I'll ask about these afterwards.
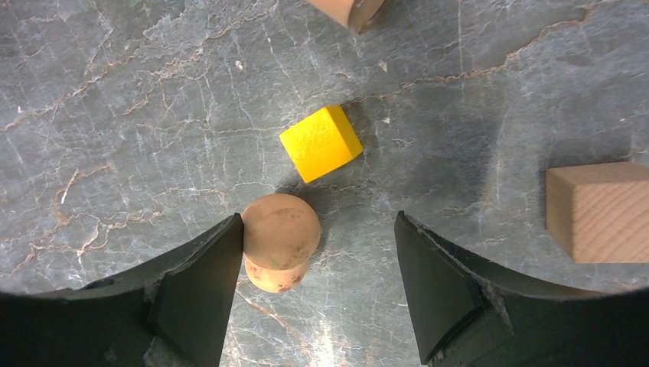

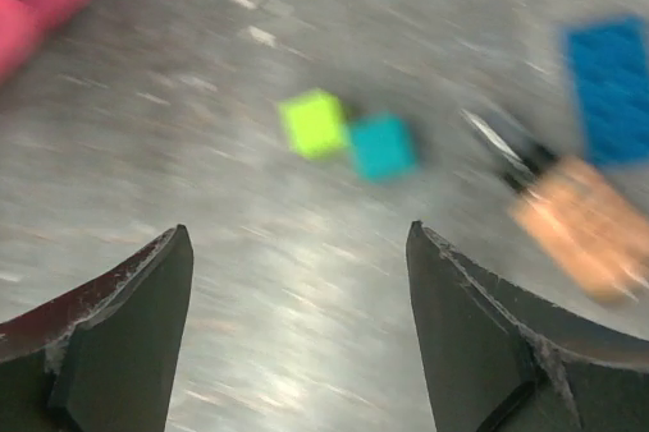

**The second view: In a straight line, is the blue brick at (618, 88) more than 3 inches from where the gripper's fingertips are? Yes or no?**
Yes.

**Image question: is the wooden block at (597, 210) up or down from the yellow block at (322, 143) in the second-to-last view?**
down

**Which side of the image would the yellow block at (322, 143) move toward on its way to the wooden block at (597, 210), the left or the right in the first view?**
right

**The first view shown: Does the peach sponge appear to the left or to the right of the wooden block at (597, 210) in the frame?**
left

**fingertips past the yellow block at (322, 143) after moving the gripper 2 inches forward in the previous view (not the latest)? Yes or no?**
Yes.

